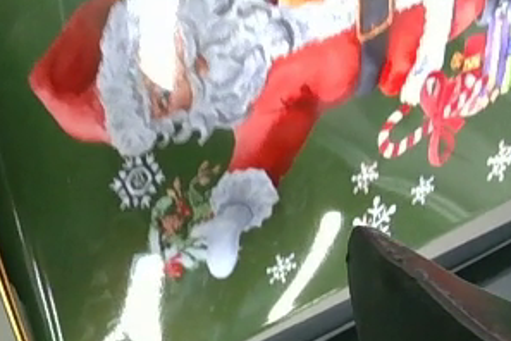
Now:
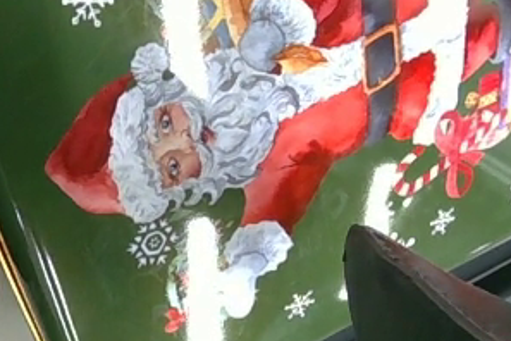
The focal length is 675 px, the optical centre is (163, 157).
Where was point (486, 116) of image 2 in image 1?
[469, 80]
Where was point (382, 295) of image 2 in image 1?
on the gripper
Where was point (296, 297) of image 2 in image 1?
[279, 259]
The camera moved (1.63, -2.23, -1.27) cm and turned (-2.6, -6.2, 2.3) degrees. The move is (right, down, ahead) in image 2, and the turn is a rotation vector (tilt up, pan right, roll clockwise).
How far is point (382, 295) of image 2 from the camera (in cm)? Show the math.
In image 1: it moves with the camera, so can't triangulate
Depth ≈ 12.3 cm
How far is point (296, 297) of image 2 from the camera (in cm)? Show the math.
In image 1: (279, 259)
Lens distortion: small
With the camera's turn undone = (279, 259) rotated by (2.6, 6.2, -2.3) degrees = (359, 224)
Parallax in y = 224 - 297 = -73 px
Pixels from centre = 224 - 157 = 67 px
Depth = (focal length × move down - pixels from centre × move ahead) / parallax = (675 × (-2.23) - 67 × (-1.27)) / (-73) = (-1505.25 - (-85.09)) / (-73) = -1420.16 / (-73) = 19.5 cm
